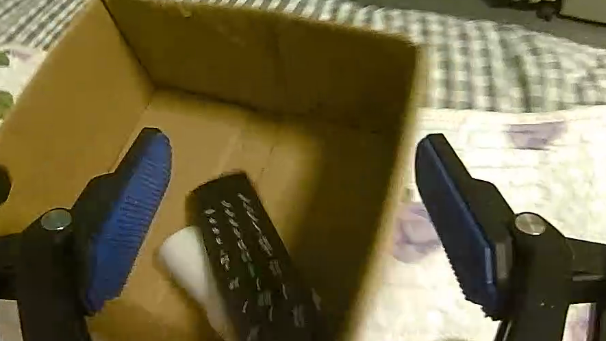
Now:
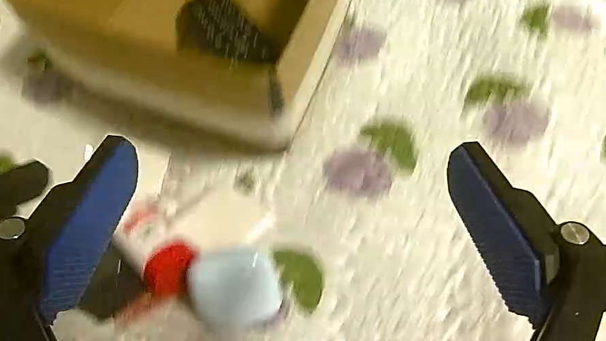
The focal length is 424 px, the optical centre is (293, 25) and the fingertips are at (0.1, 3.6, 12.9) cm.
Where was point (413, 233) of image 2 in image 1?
out of view
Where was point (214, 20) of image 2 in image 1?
[231, 230]
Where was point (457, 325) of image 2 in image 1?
out of view
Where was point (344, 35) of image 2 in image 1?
[400, 216]
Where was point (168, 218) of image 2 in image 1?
out of view
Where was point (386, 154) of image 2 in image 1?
out of view
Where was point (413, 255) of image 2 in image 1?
out of view
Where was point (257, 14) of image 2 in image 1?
[285, 210]
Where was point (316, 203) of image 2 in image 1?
out of view
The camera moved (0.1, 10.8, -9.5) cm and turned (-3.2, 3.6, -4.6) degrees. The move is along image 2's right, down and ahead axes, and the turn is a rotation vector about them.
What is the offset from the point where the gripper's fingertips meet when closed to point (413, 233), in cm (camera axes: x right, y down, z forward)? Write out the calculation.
Match in image 1: out of view, so can't triangulate
Estimated depth ≈ 23.0 cm
Right of the camera ≈ 7.4 cm
Down from the camera ≈ 12.8 cm
From the fingertips = (right, down, depth) − fingertips = (7.4, 12.8, 23.0) − (0.1, 3.6, 12.9) = (7.3, 9.2, 10.1) cm
Is that point where the fingertips would close? no
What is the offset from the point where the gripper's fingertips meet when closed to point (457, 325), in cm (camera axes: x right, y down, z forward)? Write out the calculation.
Match in image 1: out of view, so can't triangulate
Estimated depth ≈ 17.3 cm
Right of the camera ≈ 8.9 cm
Down from the camera ≈ 16.2 cm
From the fingertips = (right, down, depth) − fingertips = (8.9, 16.2, 17.3) − (0.1, 3.6, 12.9) = (8.8, 12.6, 4.4) cm
Is that point where the fingertips would close? no
